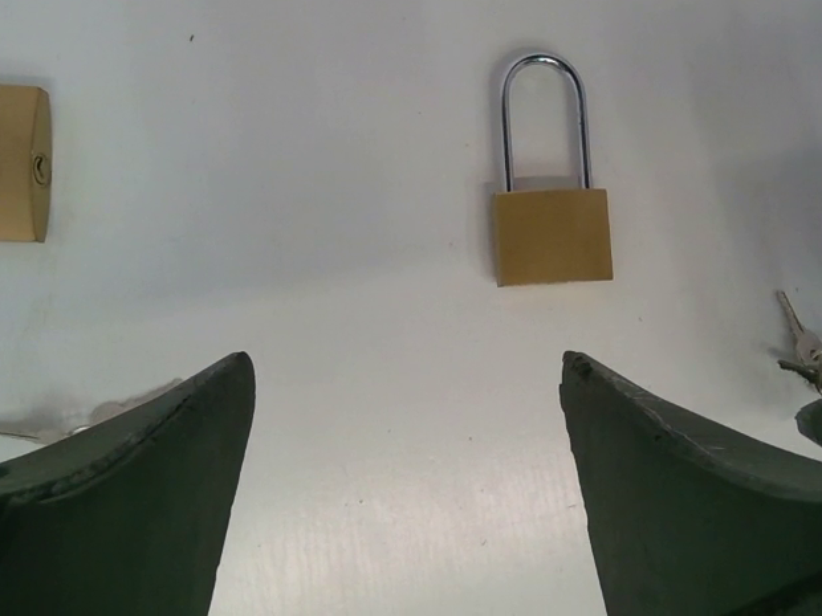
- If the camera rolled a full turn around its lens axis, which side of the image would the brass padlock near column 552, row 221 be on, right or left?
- right
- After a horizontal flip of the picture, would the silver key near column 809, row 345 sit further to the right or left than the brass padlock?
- left
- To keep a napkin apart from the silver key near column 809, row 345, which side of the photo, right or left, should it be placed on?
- left
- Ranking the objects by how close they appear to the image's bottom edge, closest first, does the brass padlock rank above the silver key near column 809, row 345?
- no
